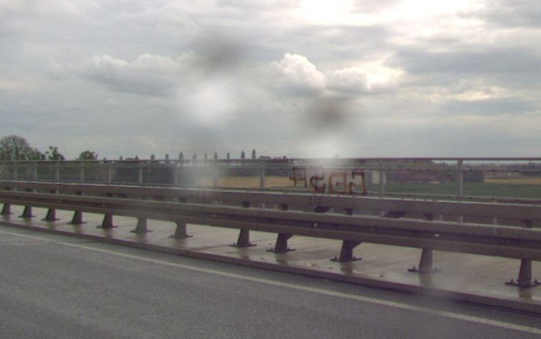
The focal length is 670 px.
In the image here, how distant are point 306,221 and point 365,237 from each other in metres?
1.09

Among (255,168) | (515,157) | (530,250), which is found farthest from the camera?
(255,168)

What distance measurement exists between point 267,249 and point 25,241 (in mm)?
5043

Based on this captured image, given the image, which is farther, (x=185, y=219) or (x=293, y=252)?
(x=185, y=219)

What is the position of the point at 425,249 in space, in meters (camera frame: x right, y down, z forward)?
(1.83, 0.92, 7.78)

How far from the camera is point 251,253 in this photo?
972 centimetres

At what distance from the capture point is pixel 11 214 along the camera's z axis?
18.0 meters

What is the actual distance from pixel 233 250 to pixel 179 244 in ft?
4.62

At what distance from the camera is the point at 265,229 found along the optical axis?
375 inches

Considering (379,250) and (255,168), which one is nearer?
(379,250)

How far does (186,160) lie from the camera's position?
57.8 ft

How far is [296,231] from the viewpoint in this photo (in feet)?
29.9

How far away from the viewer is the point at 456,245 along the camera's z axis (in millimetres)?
7070

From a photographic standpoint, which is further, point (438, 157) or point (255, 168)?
point (255, 168)

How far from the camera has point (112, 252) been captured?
1096 centimetres

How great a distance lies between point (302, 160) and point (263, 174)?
137 cm

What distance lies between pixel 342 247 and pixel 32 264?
4309 millimetres

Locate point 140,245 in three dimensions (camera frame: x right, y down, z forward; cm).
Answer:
(-201, 116, 1124)

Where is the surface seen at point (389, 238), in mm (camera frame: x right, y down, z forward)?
(1407, 790, 7836)

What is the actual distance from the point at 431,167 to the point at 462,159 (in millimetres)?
623

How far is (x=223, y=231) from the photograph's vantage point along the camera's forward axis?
41.4 ft

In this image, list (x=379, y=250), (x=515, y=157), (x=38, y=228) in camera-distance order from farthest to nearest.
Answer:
(x=38, y=228)
(x=515, y=157)
(x=379, y=250)

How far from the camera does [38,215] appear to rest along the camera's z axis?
17515 millimetres
